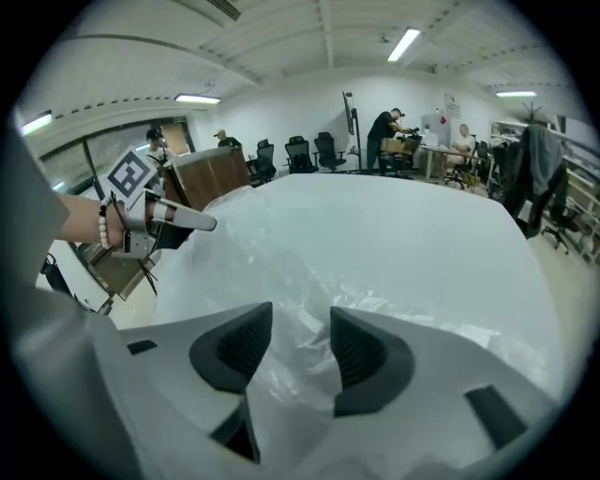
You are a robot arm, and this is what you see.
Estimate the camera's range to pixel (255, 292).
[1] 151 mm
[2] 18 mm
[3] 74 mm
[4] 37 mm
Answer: 1
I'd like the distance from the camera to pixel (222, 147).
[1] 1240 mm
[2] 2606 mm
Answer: 1
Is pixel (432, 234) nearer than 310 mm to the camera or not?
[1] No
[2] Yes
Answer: 2
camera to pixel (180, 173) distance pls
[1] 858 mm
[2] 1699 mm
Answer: 1
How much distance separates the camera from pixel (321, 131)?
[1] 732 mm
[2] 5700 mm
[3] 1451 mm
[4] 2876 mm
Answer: 4
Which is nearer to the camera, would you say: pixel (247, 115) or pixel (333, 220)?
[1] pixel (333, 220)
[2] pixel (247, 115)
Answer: 1
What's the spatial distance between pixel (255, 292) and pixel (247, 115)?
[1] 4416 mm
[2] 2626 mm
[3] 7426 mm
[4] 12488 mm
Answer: 1
